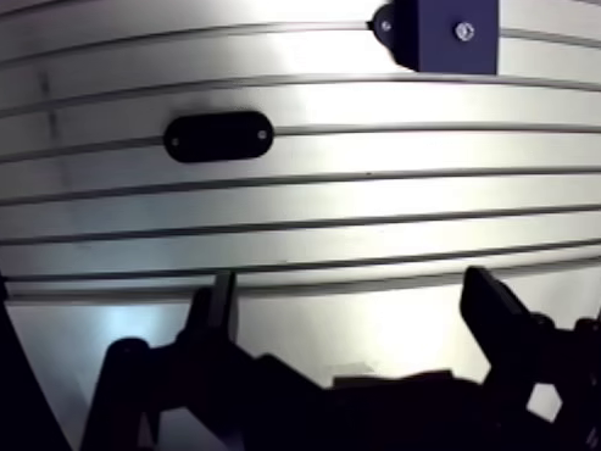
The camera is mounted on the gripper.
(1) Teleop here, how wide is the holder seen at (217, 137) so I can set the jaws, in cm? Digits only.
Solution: 4.6
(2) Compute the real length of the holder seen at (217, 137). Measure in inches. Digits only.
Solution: 4.1
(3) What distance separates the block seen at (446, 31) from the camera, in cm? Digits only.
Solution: 33.4
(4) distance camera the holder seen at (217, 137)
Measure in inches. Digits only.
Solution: 16.7
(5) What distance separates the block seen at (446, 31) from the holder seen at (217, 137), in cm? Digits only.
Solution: 22.4
